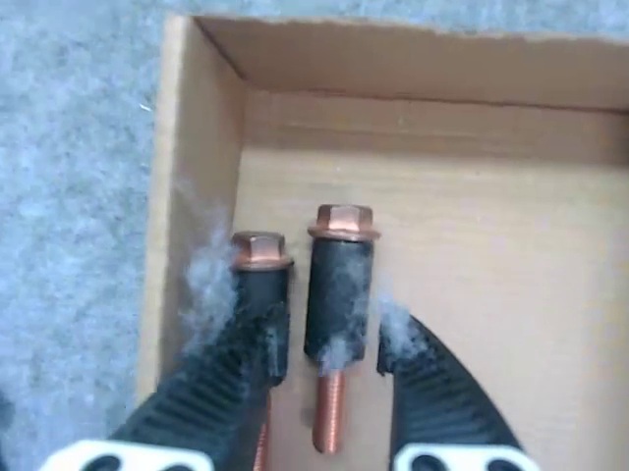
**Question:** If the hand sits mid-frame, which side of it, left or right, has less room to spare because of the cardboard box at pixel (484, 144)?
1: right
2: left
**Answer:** 1

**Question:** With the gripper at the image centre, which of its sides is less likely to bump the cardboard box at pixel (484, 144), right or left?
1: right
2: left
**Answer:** 2

